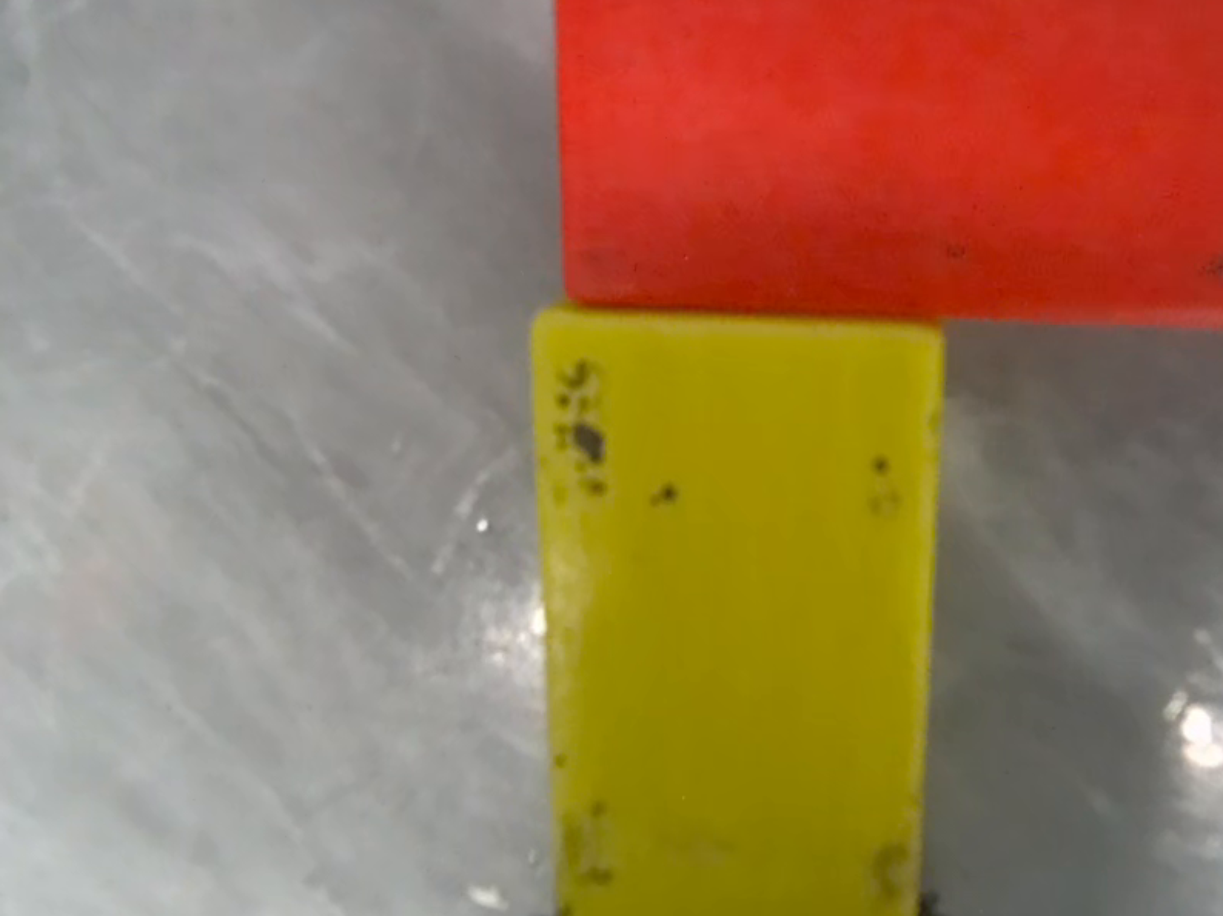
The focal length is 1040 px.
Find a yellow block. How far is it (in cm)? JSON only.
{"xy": [740, 445], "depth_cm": 7.1}
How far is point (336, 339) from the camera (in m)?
0.091
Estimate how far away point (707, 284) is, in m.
0.070
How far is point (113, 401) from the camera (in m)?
0.095
